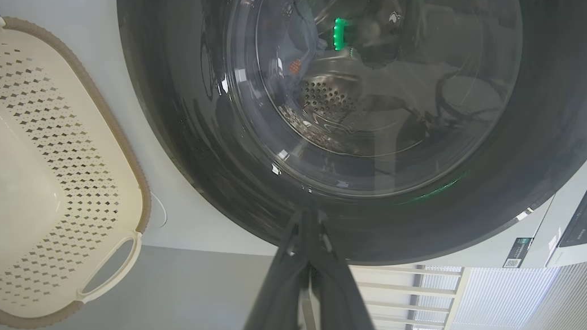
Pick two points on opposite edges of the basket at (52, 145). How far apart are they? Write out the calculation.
Real size ≈ 30.6 cm
Endpoints: (52, 35), (52, 323)
Size in pixels = 323 − 35 = 288 px
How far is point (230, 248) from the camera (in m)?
0.474
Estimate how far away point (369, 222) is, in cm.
33.8
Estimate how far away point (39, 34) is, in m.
0.270
